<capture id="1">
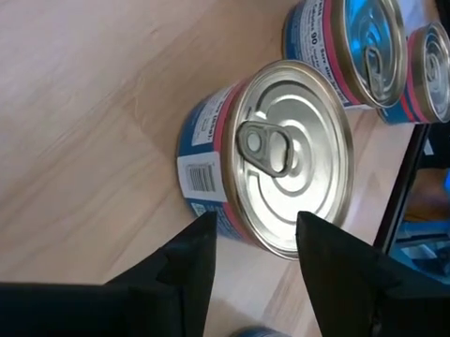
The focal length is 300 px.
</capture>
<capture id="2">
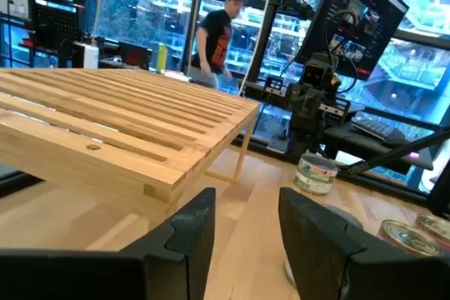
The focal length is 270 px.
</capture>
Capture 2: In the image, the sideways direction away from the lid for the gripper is left.
